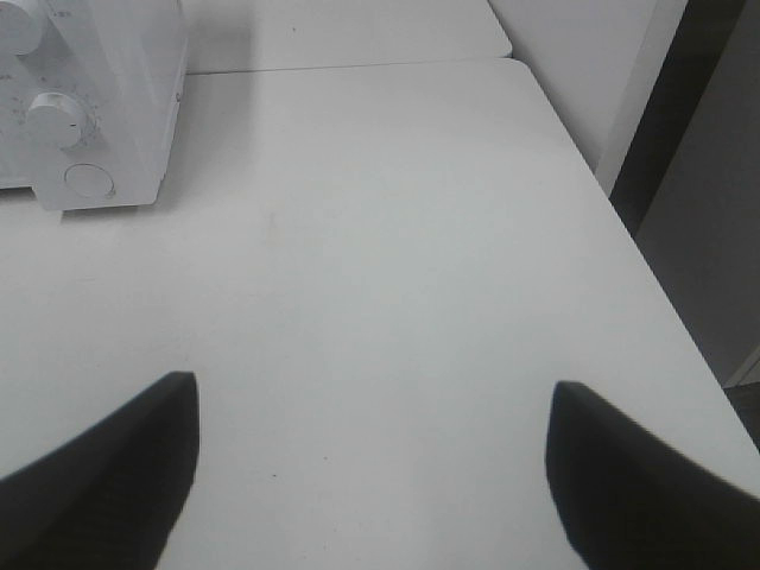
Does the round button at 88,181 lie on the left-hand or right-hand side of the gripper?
Left.

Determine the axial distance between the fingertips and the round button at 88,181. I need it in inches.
15.0 inches.

